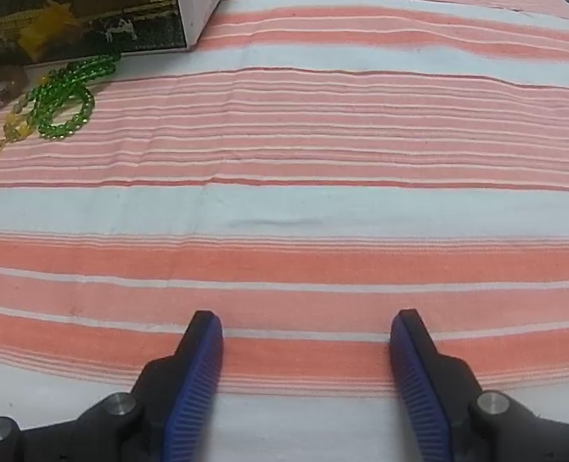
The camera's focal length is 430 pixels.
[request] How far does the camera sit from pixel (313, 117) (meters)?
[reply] 0.190 m
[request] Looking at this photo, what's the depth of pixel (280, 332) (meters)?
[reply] 0.127 m
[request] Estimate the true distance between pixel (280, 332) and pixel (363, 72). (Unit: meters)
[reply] 0.146 m
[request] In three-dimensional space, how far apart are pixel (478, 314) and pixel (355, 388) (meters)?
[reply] 0.046 m
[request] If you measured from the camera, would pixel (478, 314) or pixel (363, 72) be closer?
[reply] pixel (478, 314)
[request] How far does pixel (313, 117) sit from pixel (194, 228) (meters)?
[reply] 0.077 m
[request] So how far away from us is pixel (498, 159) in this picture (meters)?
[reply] 0.167 m
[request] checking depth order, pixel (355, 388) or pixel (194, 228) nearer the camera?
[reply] pixel (355, 388)
